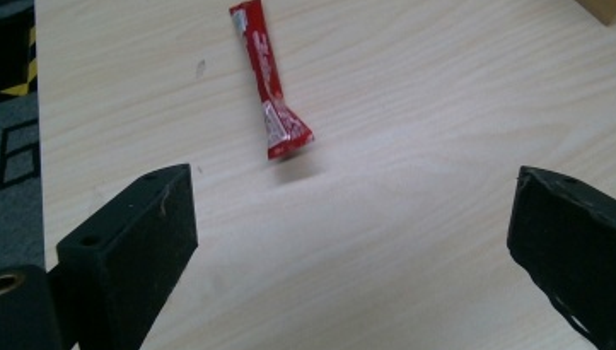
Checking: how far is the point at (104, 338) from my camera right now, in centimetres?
approx. 6.7 cm
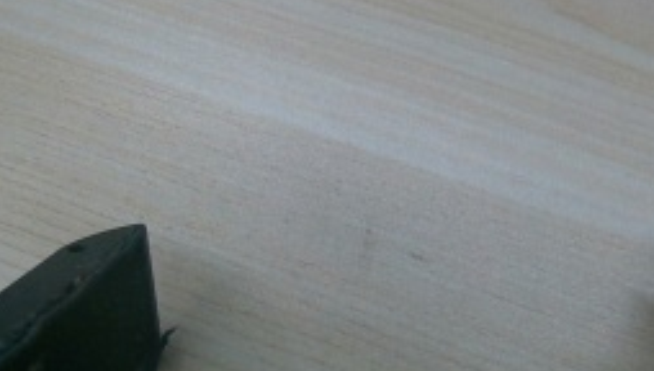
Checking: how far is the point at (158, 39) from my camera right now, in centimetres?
approx. 13.3 cm
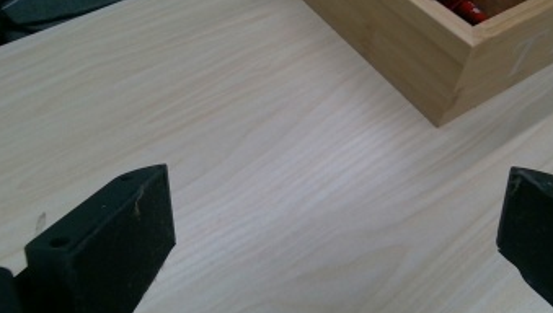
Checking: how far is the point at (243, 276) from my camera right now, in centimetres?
approx. 21.0 cm
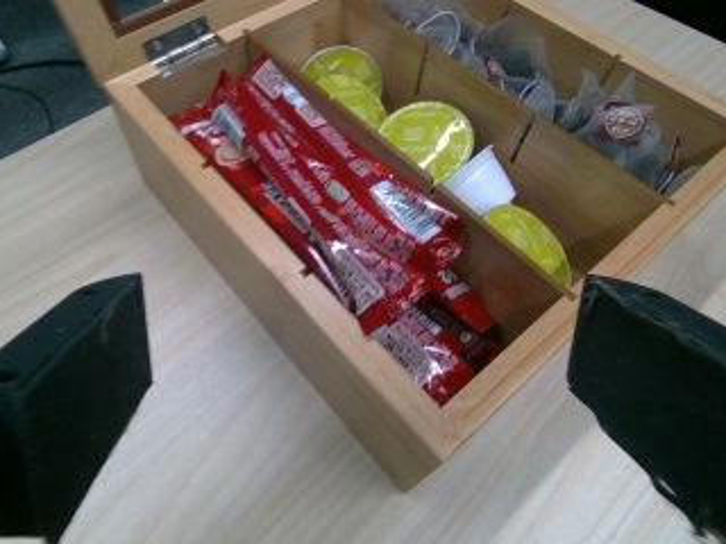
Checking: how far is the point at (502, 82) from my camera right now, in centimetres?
approx. 27.1 cm
